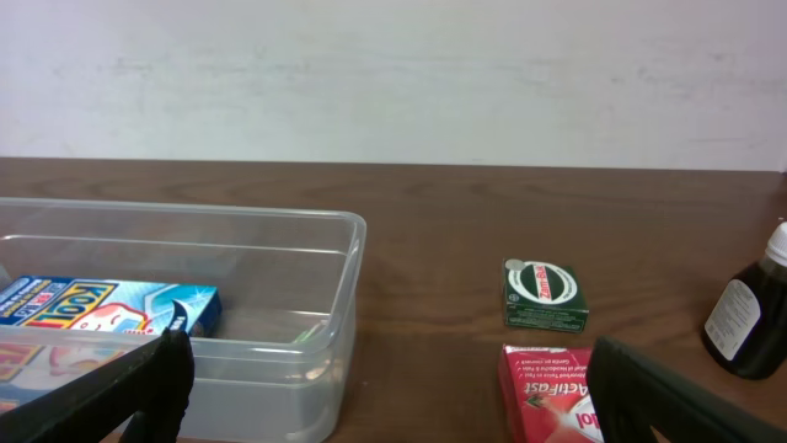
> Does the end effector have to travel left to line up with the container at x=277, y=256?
yes
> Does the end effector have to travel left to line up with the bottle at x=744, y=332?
no
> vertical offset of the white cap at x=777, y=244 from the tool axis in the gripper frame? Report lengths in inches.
down by 1.9 in
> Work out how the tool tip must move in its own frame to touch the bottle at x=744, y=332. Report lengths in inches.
right by 9.6 in, down by 4.4 in, forward by 5.7 in
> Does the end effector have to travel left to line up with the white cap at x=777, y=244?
no
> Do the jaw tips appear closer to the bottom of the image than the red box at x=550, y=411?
no
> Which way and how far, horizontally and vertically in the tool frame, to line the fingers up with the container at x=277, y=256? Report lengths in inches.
left by 3.5 in, down by 3.3 in
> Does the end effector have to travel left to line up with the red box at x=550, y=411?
no
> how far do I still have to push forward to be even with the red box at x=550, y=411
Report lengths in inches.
about 3.5 in
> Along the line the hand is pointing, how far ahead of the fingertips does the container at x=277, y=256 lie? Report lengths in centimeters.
about 19.9 cm
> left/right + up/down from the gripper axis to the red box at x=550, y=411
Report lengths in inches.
right by 3.6 in, down by 4.8 in
